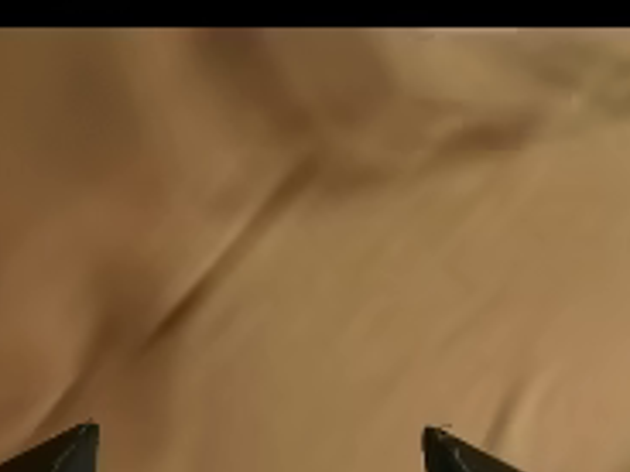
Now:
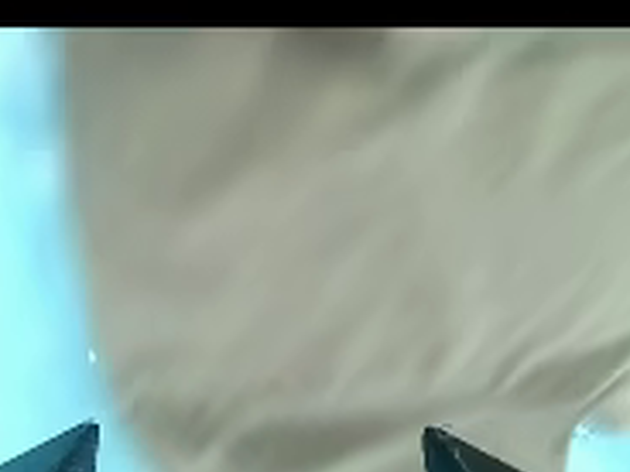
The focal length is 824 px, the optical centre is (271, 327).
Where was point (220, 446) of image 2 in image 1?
out of view
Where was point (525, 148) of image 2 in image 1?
[168, 418]
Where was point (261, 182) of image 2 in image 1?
out of view
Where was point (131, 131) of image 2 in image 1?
out of view
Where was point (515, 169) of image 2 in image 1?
[167, 436]
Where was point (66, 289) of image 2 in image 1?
out of view
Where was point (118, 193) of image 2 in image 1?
out of view
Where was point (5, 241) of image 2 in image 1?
out of view
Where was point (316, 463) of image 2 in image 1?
out of view
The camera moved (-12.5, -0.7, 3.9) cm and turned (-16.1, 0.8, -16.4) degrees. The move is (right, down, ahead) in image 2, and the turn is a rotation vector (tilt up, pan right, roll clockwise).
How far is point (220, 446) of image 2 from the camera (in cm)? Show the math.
In image 1: out of view, so can't triangulate
Depth by eye ≈ 28.2 cm
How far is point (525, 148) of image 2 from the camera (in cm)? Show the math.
In image 1: (168, 418)
Lens distortion: small
Without the rotation = (168, 418) rotated by (16.1, -0.8, 16.4) degrees = (166, 153)
Parallax in x = 166 − 525 = -359 px
Pixels from centre = 166 − 271 = -105 px
Depth = (focal length × move right − pixels from centre × move ahead) / parallax = (824 × (-12.5) − (-105) × 3.9) / (-359) = (-10300 − (-409.5)) / (-359) = -9890.5 / (-359) = 27.6 cm
